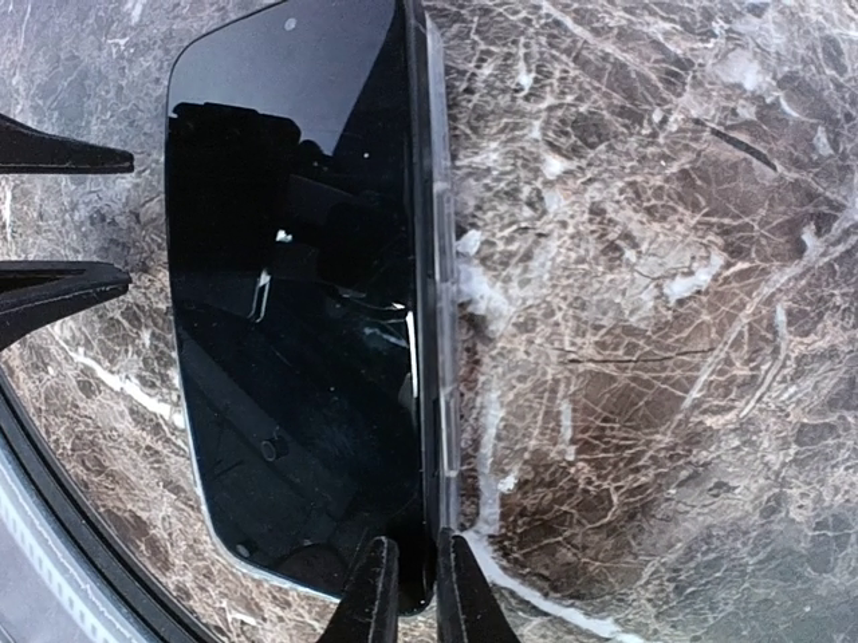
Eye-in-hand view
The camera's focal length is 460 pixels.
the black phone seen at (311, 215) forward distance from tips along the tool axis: 2.8 centimeters.
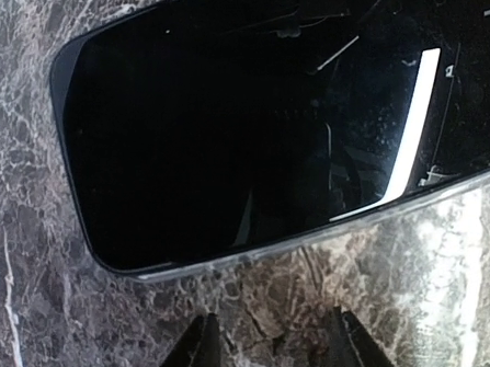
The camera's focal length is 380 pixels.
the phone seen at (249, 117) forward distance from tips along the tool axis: 2.5 centimeters.
